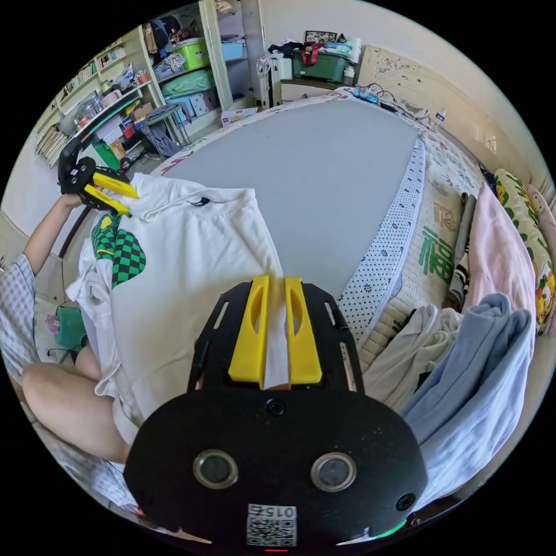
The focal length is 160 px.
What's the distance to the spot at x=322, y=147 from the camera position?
about 13.7 in
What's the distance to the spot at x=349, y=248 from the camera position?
about 9.5 in
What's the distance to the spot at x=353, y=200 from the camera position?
about 11.0 in
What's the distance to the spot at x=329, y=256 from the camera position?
about 9.4 in
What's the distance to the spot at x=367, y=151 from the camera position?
about 13.3 in
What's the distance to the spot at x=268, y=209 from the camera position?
about 10.9 in
